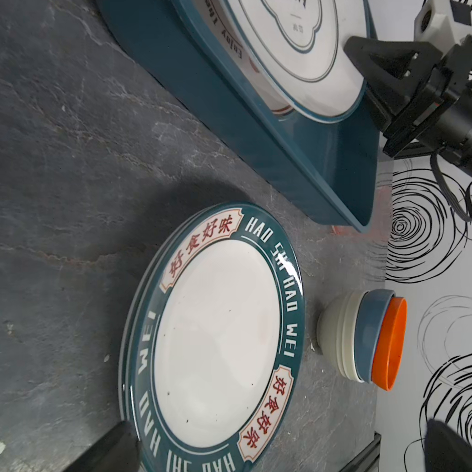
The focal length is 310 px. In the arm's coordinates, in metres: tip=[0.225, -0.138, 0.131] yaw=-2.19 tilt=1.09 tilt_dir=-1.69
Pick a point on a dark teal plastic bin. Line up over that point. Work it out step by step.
Dark teal plastic bin: pixel (164, 18)
Where the gripper would land: (64, 361)
Gap right in the picture ≈ 0.017 m
Gap up in the picture ≈ 0.151 m
Picture right, in the arm's axes = (cos(yaw), sin(yaw)) = (cos(-2.19), sin(-2.19)) = (-0.580, -0.814)
Picture up, in the arm's axes = (-sin(yaw), cos(yaw)) = (0.814, -0.580)
Move = gap right × picture right + gap up × picture up = 0.017 × (-0.580, -0.814) + 0.151 × (0.814, -0.580) = (0.113, -0.101) m
Goal = tip + move = (0.225, -0.138) + (0.113, -0.101) = (0.338, -0.239) m
Distance to move = √(0.113² + (-0.101)²) = 0.152 m
Lined up already (within 0.02 m)? 0.152 ≥ 0.02, so no
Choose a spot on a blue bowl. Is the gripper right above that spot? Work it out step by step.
Blue bowl: pixel (375, 302)
Where the gripper would land: (64, 361)
Gap right in the picture ≈ 0.304 m
Gap up in the picture ≈ -0.009 m, after correcting for the viewing angle (in raw pixels, the point is above the landing spot)
Picture right, in the arm's axes = (cos(yaw), sin(yaw)) = (cos(-2.19), sin(-2.19)) = (-0.580, -0.814)
Picture up, in the arm's axes = (-sin(yaw), cos(yaw)) = (0.814, -0.580)
Move = gap right × picture right + gap up × picture up = 0.304 × (-0.580, -0.814) + (-0.009) × (0.814, -0.580) = (-0.184, -0.242) m
Goal = tip + move = (0.225, -0.138) + (-0.184, -0.242) = (0.041, -0.380) m
Distance to move = √((-0.184)² + (-0.242)²) = 0.304 m
Lined up (within 0.02 m)? 0.304 ≥ 0.02, so no
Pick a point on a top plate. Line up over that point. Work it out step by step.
Top plate: pixel (296, 18)
Where the gripper would land: (64, 361)
Gap right in the picture ≈ 0.143 m
Gap up in the picture ≈ 0.226 m
Picture right, in the arm's axes = (cos(yaw), sin(yaw)) = (cos(-2.19), sin(-2.19)) = (-0.580, -0.814)
Picture up, in the arm's axes = (-sin(yaw), cos(yaw)) = (0.814, -0.580)
Move = gap right × picture right + gap up × picture up = 0.143 × (-0.580, -0.814) + 0.226 × (0.814, -0.580) = (0.101, -0.247) m
Goal = tip + move = (0.225, -0.138) + (0.101, -0.247) = (0.326, -0.385) m
Distance to move = √(0.101² + (-0.247)²) = 0.267 m
Lined up already (within 0.02 m)? 0.267 ≥ 0.02, so no
